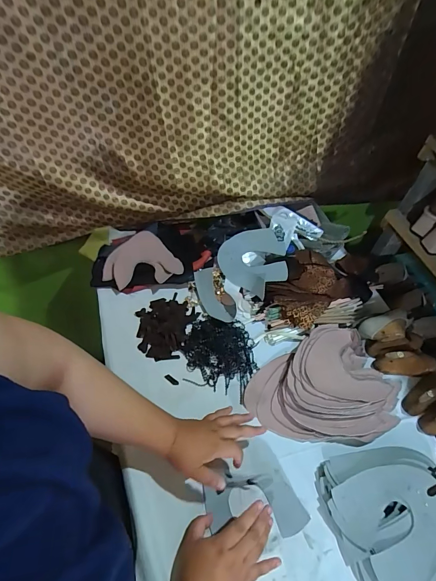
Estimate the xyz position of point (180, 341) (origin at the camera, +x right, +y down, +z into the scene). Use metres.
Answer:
(-0.082, 0.111, 0.705)

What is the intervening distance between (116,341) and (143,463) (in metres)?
0.261

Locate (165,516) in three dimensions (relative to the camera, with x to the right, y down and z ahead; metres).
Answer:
(-0.085, 0.367, 0.516)

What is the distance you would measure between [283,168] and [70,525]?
886 mm

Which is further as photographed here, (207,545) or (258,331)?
(258,331)

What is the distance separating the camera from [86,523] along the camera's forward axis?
0.255 meters

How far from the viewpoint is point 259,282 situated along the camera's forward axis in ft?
2.588

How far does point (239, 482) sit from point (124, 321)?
40.5 centimetres

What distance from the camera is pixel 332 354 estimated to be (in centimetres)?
68.4

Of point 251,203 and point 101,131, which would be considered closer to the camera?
point 101,131

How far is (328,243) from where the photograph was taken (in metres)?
0.855

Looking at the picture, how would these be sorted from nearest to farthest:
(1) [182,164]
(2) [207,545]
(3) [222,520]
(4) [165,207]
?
(2) [207,545], (3) [222,520], (1) [182,164], (4) [165,207]

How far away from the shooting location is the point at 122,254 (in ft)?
2.689

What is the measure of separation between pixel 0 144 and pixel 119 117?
0.254 metres

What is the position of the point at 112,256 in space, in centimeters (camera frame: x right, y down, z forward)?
(-26.7, -8.6, 81.7)

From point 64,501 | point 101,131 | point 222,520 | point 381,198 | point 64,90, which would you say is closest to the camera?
point 64,501

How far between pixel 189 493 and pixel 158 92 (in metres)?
0.792

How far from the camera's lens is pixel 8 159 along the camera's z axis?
27.39 inches

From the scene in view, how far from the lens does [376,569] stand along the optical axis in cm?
48.4

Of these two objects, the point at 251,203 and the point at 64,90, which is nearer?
the point at 64,90

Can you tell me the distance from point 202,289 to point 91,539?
23.58 inches

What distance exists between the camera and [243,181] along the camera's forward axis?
0.887m

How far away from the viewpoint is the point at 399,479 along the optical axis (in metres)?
0.530
